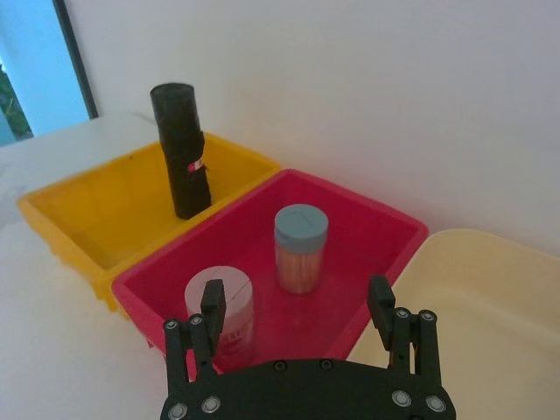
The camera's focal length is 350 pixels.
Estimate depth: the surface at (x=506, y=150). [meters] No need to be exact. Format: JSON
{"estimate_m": 0.36}
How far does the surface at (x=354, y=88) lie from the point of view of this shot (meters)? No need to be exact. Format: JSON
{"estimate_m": 0.43}
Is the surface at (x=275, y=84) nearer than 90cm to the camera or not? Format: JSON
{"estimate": true}
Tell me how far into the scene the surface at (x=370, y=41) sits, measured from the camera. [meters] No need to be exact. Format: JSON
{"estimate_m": 0.39}
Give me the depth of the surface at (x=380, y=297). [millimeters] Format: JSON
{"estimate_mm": 159}
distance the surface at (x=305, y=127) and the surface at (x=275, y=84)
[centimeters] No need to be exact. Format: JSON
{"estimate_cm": 8}
